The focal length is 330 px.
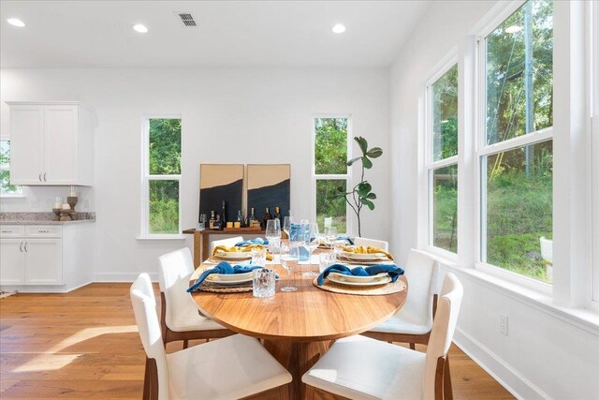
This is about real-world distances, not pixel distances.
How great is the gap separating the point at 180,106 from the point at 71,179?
5.86 ft

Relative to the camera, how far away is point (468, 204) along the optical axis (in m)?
2.71

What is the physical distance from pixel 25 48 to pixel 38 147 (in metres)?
1.27

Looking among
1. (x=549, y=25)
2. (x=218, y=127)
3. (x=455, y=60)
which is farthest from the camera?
(x=218, y=127)

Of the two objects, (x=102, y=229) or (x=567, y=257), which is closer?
(x=567, y=257)

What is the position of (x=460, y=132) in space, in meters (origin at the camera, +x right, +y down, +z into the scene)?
(1.37, -0.57, 2.78)

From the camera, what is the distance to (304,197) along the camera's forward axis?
4.84m

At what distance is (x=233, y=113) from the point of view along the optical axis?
4.83 meters

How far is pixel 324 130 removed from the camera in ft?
16.1

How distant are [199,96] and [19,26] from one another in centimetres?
210

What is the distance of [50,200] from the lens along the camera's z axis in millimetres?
4785

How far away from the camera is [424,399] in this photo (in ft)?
3.68

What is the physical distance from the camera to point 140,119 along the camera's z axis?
4.84 metres

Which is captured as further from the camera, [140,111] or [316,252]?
[140,111]

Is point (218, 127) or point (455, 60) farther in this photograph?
point (218, 127)

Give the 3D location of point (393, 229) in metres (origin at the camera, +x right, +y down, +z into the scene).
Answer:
(1.34, 0.43, 4.67)

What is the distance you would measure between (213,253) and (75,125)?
3783 millimetres

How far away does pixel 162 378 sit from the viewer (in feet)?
3.68

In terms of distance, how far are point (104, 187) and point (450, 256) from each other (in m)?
4.71

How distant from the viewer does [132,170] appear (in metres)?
4.85

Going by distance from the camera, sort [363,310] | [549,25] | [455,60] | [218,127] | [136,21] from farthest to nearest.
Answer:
[218,127] → [136,21] → [455,60] → [549,25] → [363,310]

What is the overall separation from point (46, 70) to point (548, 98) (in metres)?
6.10

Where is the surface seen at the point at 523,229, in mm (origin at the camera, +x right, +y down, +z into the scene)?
(1459, 189, 2133)
